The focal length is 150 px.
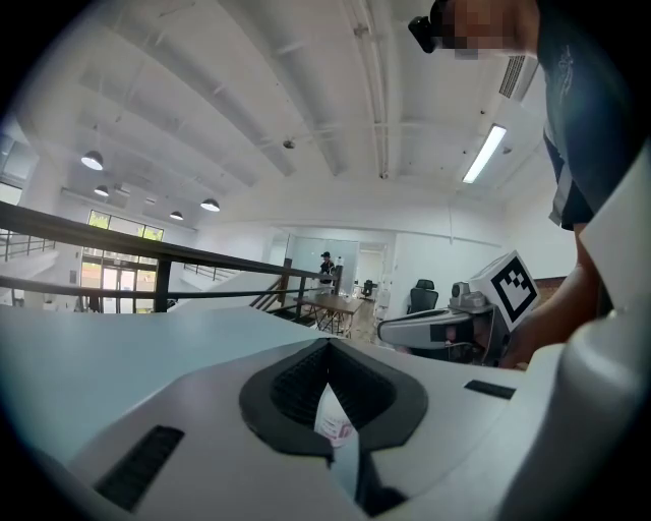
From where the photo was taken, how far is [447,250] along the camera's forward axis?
8.472ft

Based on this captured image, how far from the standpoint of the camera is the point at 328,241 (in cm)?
518.7

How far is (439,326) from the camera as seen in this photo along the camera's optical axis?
13.5 cm

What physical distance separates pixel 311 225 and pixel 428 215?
8.469 feet

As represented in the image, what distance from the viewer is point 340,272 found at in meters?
3.260

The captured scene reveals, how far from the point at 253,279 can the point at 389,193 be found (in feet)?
10.889

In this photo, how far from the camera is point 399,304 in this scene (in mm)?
2810

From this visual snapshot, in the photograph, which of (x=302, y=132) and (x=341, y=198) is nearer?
(x=302, y=132)

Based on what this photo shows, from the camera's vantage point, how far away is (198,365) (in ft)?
0.858

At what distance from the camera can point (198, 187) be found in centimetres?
404.6

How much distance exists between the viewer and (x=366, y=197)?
10.484 feet

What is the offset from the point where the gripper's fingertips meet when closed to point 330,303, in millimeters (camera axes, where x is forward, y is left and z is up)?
(1370, -47, -365)

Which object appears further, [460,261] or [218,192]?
[218,192]

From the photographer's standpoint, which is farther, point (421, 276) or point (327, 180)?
point (327, 180)

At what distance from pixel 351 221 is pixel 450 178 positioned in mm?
2406

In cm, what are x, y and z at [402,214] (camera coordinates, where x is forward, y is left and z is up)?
(289.7, -160.4, 97.4)

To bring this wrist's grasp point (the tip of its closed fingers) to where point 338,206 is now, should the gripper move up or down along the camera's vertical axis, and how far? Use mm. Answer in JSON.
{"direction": "up", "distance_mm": 1329}

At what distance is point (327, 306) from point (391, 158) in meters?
2.828

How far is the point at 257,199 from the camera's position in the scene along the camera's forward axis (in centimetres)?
430.2

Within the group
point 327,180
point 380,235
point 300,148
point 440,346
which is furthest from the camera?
point 380,235

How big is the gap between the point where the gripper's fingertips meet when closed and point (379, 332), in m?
0.086

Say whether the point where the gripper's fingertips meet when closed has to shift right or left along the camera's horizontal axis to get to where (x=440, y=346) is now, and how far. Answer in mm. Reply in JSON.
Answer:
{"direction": "right", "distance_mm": 120}

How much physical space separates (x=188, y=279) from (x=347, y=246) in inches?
244.28

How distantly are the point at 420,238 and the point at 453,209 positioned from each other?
0.971 m

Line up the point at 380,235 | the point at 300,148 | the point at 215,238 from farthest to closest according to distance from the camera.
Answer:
1. the point at 215,238
2. the point at 380,235
3. the point at 300,148

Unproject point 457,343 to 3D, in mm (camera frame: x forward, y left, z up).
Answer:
(126, -146, -91)

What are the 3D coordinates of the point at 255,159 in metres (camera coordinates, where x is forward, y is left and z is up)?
(3.372, 1.783, 2.662)
